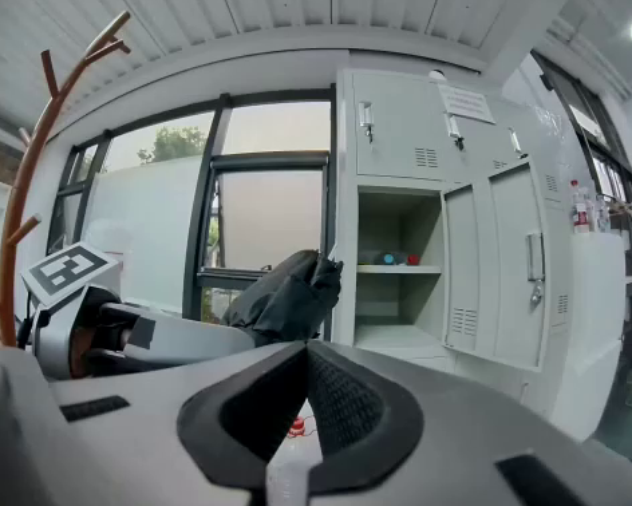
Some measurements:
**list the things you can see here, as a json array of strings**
["robot gripper", "grey metal locker with an open door", "small blue and red items on a locker shelf", "dark-framed windows", "wooden coat rack", "black and white square marker", "robot arm", "black bundled fabric item", "plastic bottles", "paper sign on the locker"]

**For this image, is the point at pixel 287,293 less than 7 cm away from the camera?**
No

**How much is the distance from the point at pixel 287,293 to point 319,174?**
The distance separating the point at pixel 287,293 and point 319,174 is roughly 135.1 cm.

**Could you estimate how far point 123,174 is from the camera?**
Point 123,174 appears at a camera distance of 147.2 cm.

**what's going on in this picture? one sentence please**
a wide-angle view over a robot gripper shows a room with a light grey metal locker standing open, big dark-framed windows, and a wooden coat rack on the left.

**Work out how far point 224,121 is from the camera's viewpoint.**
The distance from the camera to point 224,121 is 138.8 cm.

